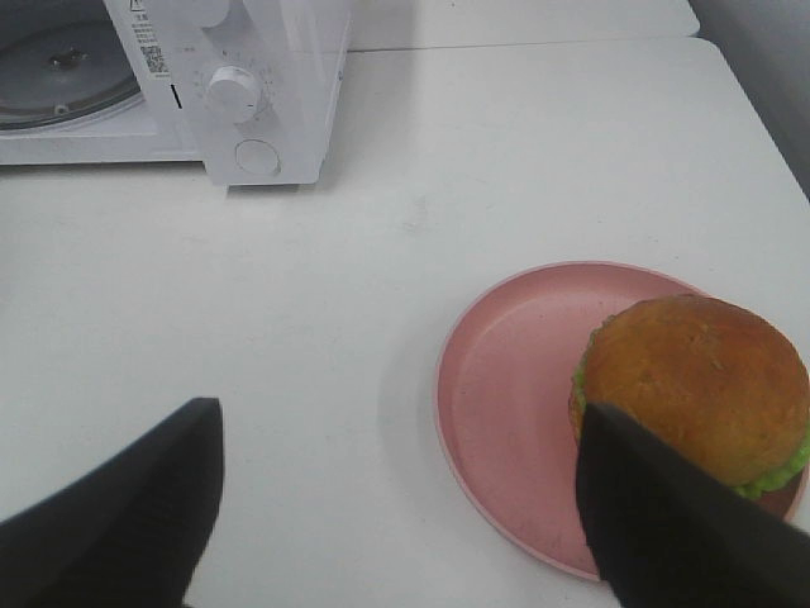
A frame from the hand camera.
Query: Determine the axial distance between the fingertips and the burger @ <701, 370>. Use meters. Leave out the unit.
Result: 0.142
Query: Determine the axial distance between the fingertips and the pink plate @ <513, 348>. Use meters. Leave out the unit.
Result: 0.268
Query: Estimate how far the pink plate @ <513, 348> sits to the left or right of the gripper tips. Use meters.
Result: 0.076 to the right
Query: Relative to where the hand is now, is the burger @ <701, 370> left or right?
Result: right
